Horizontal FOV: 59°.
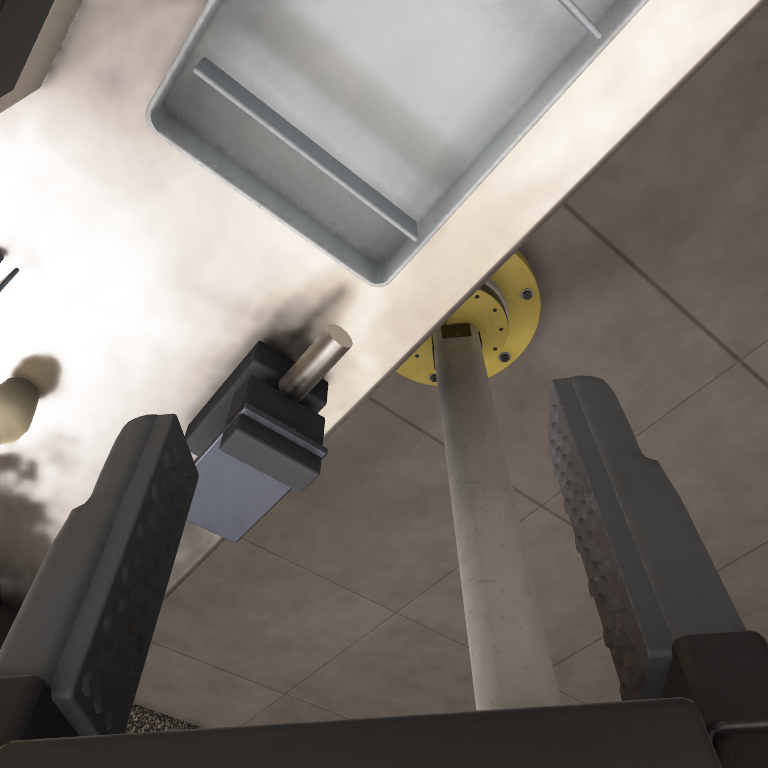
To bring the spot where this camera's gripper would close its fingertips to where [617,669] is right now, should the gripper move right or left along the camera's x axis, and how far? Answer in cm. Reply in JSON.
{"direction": "right", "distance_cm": 3.6}

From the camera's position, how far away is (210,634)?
6.980 feet

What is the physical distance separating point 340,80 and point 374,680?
7.407ft

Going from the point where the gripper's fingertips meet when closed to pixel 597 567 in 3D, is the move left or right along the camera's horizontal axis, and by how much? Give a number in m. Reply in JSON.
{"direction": "right", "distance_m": 0.035}

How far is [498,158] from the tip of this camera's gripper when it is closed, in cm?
27.2

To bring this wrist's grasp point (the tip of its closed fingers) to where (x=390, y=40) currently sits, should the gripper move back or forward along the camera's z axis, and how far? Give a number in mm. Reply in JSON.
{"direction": "forward", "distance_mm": 224}

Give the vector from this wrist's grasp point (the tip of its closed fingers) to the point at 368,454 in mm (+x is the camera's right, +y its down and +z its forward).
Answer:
(-35, 165, 1544)

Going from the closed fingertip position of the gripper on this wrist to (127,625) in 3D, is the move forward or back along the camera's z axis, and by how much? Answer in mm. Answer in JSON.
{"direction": "back", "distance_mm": 31}

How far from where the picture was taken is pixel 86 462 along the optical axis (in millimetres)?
537

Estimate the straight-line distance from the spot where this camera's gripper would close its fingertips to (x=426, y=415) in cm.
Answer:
147.6

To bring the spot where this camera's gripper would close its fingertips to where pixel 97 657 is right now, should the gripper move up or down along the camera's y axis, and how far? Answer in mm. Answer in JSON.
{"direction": "down", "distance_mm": 28}

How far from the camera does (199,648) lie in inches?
85.57

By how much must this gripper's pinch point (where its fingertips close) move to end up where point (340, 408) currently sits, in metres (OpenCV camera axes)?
(-0.029, 0.010, 0.376)

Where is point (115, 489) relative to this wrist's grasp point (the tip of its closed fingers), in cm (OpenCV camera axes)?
(-4.0, 0.9, -2.0)

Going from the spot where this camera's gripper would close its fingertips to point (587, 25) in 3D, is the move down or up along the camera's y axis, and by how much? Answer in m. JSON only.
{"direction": "up", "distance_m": 0.172}

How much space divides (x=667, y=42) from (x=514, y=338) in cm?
107.0

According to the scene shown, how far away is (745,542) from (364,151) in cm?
189.9

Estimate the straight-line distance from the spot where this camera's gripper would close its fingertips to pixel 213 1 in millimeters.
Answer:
274

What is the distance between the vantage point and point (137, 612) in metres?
0.103

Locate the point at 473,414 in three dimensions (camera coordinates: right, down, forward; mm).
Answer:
(144, 49, 1094)
